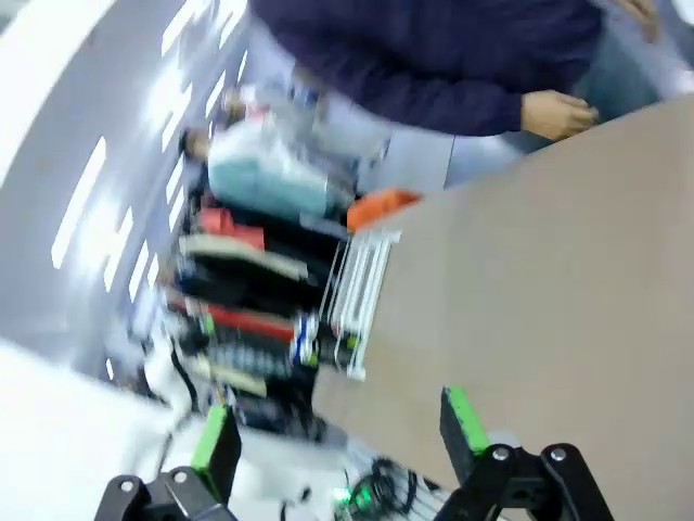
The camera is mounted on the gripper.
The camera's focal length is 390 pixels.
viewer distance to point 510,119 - 0.55 m.
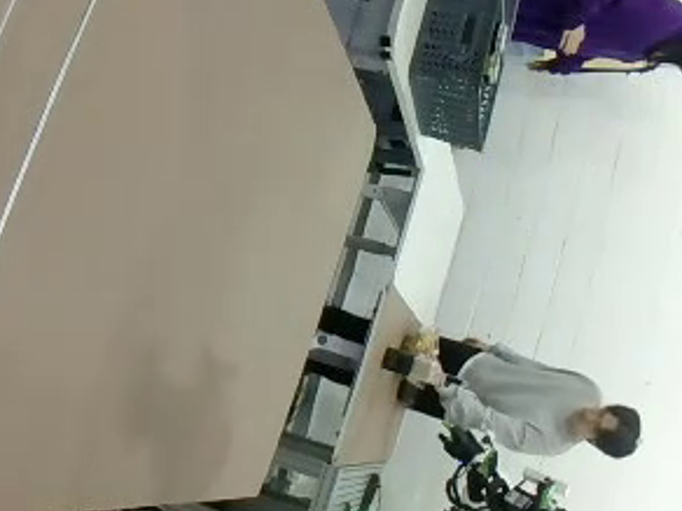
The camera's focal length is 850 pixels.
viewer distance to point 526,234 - 4.68 m.
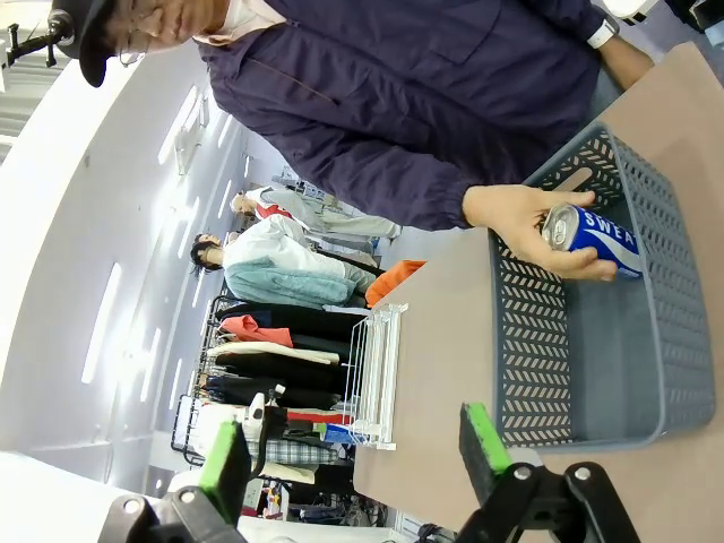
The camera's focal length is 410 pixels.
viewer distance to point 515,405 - 0.44 m.
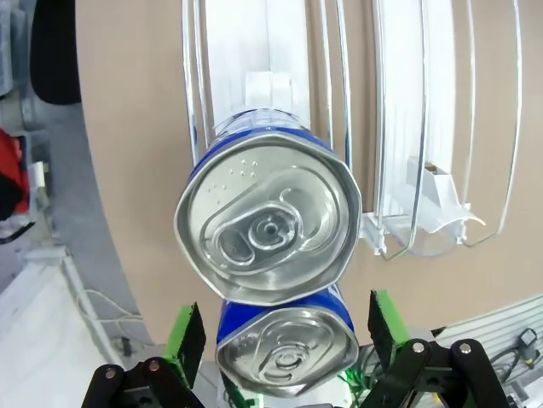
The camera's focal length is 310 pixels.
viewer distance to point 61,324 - 1.15 m.
